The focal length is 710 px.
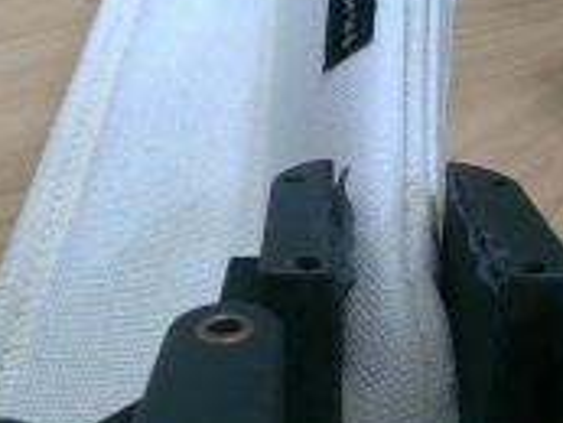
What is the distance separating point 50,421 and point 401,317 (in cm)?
9.2

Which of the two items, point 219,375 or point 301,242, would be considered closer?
point 219,375

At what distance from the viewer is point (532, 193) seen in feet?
0.818

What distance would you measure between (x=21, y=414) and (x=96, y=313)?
0.097ft

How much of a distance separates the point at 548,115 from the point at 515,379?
22.2 cm

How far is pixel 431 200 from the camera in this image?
4.59 inches

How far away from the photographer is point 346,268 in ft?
0.323

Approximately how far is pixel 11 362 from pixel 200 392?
112 millimetres

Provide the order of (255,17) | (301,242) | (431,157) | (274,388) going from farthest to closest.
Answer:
(255,17), (431,157), (301,242), (274,388)

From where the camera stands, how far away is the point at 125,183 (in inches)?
7.75

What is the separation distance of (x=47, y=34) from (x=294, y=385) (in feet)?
0.606

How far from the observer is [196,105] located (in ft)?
0.711

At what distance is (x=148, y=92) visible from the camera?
217 mm

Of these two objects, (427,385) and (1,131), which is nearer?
(427,385)

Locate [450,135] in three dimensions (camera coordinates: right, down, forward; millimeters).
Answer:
(63, -28, 257)

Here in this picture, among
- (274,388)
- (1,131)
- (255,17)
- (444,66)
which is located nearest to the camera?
(274,388)

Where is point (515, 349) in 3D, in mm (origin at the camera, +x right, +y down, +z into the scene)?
(28, 16, 81)

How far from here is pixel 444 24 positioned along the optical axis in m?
0.157

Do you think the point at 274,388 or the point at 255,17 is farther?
the point at 255,17

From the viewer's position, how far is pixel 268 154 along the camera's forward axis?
0.650 ft

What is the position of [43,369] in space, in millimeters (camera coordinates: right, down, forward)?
(-54, 36, 165)

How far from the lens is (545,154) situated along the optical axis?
264 millimetres
